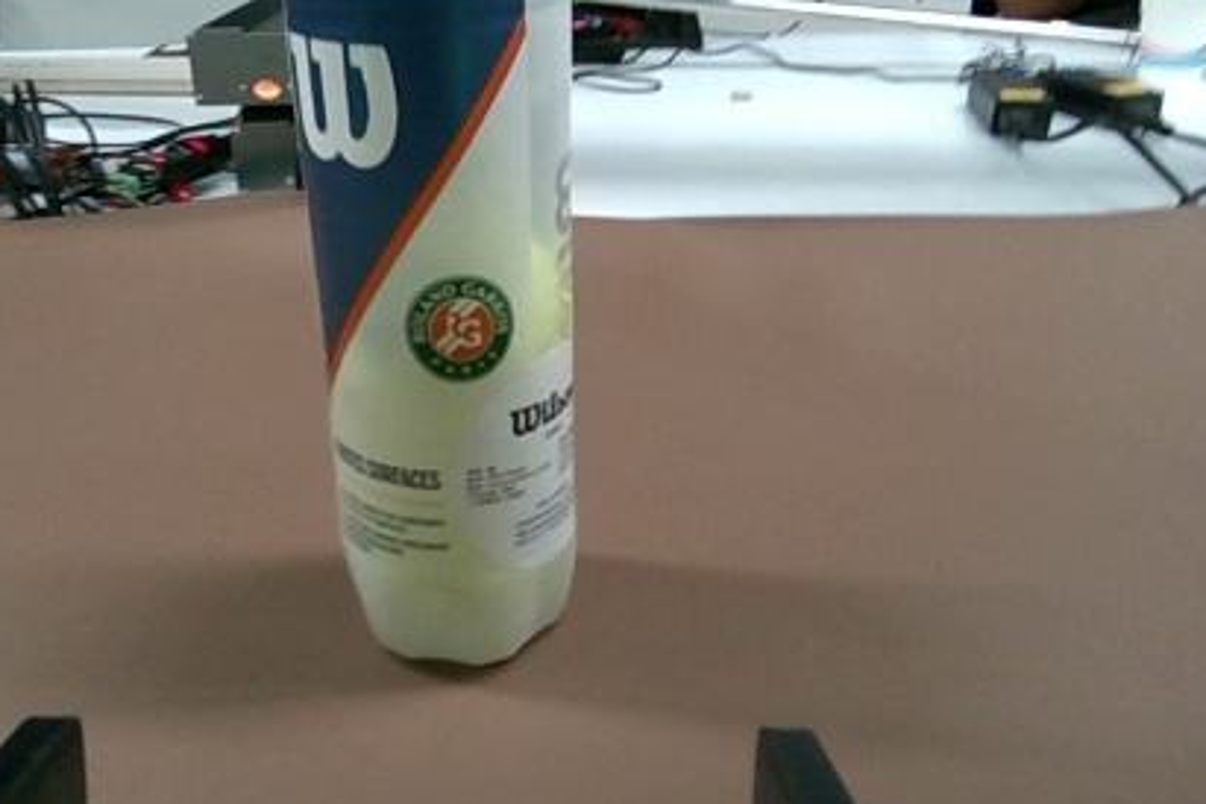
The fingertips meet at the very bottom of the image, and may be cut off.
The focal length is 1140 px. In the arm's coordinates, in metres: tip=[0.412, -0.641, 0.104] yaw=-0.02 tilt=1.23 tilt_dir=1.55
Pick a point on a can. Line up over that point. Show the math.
Can: at (441, 294)
Where the gripper would land: below the picture
Gap right in the picture ≈ -0.002 m
Gap up in the picture ≈ 0.150 m
Picture right, in the arm's axes = (cos(yaw), sin(yaw)) = (cos(-0.02), sin(-0.02)) = (1.000, -0.020)
Picture up, in the arm's axes = (-sin(yaw), cos(yaw)) = (0.020, 1.000)
Move = gap right · picture right + gap up · picture up = -0.002 · (1.000, -0.020) + 0.150 · (0.020, 1.000) = (0.001, 0.150) m
New position = tip + move = (0.412, -0.641) + (0.001, 0.150) = (0.413, -0.491) m
Distance to move = √(0.001² + 0.150²) = 0.150 m
Lined up already (within 0.02 m)? 0.150 ≥ 0.02, so no
